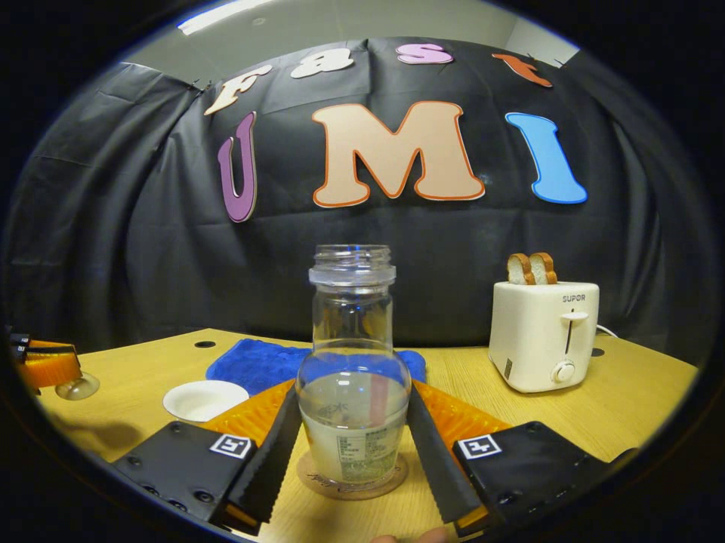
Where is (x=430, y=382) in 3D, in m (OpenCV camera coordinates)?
(0.113, 0.208, 0.347)

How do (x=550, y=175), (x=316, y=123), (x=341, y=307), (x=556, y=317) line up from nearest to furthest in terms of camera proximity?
1. (x=341, y=307)
2. (x=556, y=317)
3. (x=550, y=175)
4. (x=316, y=123)

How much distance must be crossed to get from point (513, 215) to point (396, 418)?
51.7cm

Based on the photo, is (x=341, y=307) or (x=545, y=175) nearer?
(x=341, y=307)

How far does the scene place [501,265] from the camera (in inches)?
18.05

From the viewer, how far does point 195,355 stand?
40.5cm

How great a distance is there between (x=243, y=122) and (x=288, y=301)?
1.833 ft

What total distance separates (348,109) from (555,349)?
721mm

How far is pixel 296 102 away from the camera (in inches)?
21.11

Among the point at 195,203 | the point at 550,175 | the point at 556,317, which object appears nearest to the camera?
the point at 556,317

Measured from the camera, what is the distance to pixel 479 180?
0.453m

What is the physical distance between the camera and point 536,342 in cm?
23.9

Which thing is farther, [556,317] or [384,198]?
[384,198]

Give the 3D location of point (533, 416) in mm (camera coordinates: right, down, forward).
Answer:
(213, 203, 188)

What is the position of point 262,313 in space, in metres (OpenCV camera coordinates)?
(-0.265, 0.125, 0.590)

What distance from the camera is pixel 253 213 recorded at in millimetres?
559

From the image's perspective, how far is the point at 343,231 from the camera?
21.01 inches

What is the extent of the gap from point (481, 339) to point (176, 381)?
0.634 meters

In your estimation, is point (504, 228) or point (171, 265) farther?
point (171, 265)

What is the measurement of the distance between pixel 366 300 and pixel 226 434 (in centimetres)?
9.0

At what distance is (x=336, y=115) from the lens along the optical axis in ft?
1.671

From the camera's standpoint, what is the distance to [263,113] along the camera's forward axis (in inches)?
21.97

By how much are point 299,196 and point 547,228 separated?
592mm
